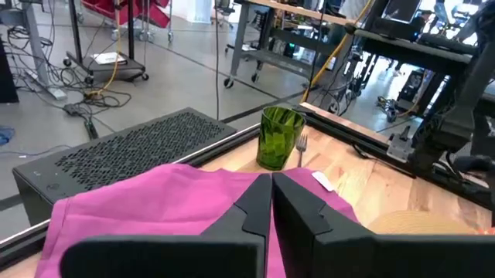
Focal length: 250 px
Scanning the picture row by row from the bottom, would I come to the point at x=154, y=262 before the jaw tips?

yes

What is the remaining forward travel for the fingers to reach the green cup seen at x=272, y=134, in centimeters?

38 cm

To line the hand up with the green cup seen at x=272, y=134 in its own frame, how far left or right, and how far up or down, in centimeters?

right 3 cm, down 10 cm

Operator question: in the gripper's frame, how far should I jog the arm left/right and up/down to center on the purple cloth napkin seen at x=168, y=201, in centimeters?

left 14 cm, down 17 cm

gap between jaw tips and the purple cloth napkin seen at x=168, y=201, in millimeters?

329 mm

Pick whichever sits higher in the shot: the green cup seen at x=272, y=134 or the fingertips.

the green cup seen at x=272, y=134

